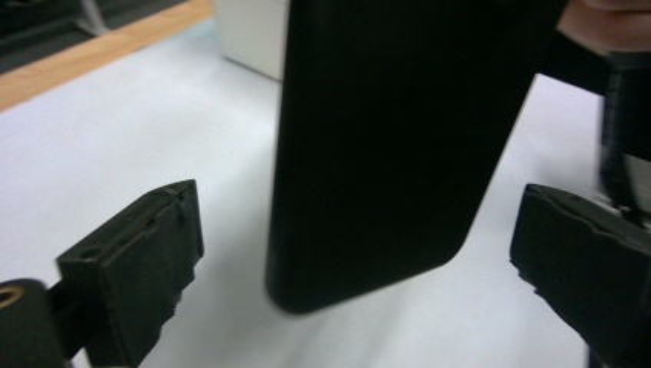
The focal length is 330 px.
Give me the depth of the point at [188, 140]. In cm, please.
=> Somewhere near 30.2 centimeters.
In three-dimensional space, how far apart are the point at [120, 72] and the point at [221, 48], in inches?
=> I'd say 4.4 inches.
